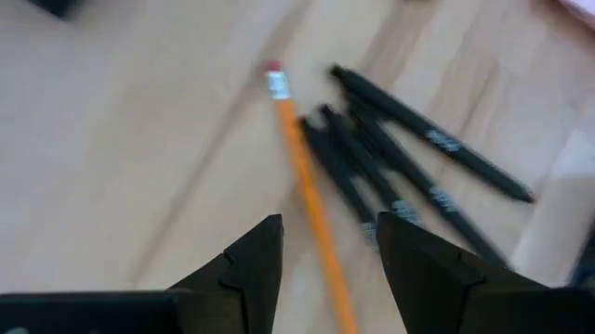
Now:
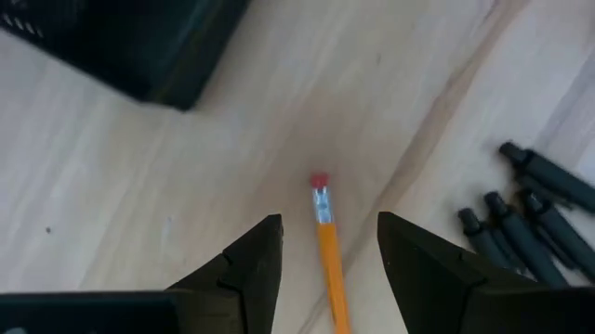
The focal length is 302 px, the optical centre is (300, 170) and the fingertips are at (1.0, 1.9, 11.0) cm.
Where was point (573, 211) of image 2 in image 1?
[391, 124]
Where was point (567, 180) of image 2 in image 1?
[381, 95]
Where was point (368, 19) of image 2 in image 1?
out of view
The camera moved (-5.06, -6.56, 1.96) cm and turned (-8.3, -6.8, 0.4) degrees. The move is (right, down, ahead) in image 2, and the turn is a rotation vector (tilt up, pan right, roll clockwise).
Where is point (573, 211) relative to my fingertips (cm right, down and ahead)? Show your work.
Match in image 1: (391, 124)
Lens distortion: small
Corrected for the turn = (391, 124) rotated by (8.3, 6.8, -0.4) degrees = (435, 74)
Shift in x = 435 - 573 = -138 px
Pixels from centre = 435 - 300 = 135 px
Depth = (focal length × move right - pixels from centre × move ahead) / shift = (302 × (-5.06) - 135 × 1.96) / (-138) = (-1528.12 - 264.6) / (-138) = -1792.72 / (-138) = 13.0 cm
Right of the camera ≈ 11.9 cm
Down from the camera ≈ 1.8 cm
From the fingertips = (right, down, depth) - fingertips = (11.9, 1.8, 13.0) - (1.0, 1.9, 11.0) = (10.9, -0.1, 2.0) cm
Is that point where the fingertips would close? no
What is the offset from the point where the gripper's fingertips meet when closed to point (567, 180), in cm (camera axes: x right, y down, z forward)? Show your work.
Match in image 1: (381, 95)
Lens distortion: small
Corrected for the turn = (381, 95) rotated by (8.3, 6.8, -0.4) degrees = (425, 41)
Shift in x = 425 - 567 = -142 px
Pixels from centre = 425 - 300 = 125 px
Depth = (focal length × move right - pixels from centre × move ahead) / shift = (302 × (-5.06) - 125 × 1.96) / (-142) = (-1528.12 - 245) / (-142) = -1773.12 / (-142) = 12.5 cm
Right of the camera = (x - centre x) × depth / focal length = (567 - 300) × 12.5 / 302 = 11.1 cm
Down from the camera = (y - centre y) × depth / focal length = (180 - 170) × 12.5 / 302 = 0.4 cm
From the fingertips = (right, down, depth) - fingertips = (11.1, 0.4, 12.5) - (1.0, 1.9, 11.0) = (10.1, -1.5, 1.5) cm
Is that point where the fingertips would close? no
